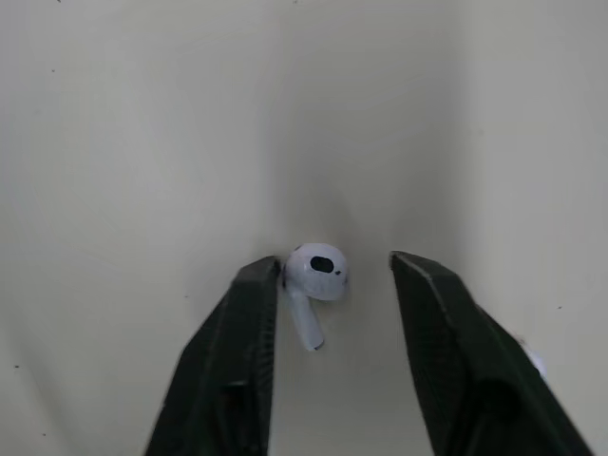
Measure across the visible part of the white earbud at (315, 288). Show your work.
True size: about 3.0 cm
Opposite edges: (315, 243), (315, 349)
Apparent size = 349 - 243 = 106 px
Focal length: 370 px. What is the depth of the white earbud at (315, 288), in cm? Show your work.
Depth = focal length * true size / apparent size = 370 * 3.0 / 106 = 10.5 cm
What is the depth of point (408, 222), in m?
0.10
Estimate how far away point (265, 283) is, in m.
0.08
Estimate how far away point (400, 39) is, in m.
0.09
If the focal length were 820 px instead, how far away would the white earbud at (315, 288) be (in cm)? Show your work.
Depth = focal length * true size / apparent size = 820 * 3.0 / 106 = 23.2 cm
